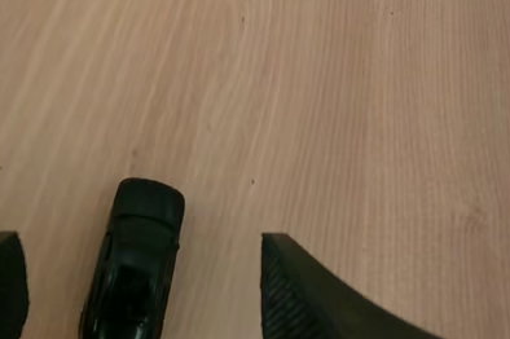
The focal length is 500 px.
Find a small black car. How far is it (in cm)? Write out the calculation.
Location: (121, 326)
Edges: (98, 265), (169, 283)
Span in the image = sqrt((169 - 98)**2 + (283 - 265)**2) = 73 px
True span ~ 2.6 cm
Depth = focal length * true span / span in the image = 500 * 2.6 / 73 = 17.8 cm
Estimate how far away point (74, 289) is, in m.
0.18
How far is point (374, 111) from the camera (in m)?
0.26
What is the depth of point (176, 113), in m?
0.23
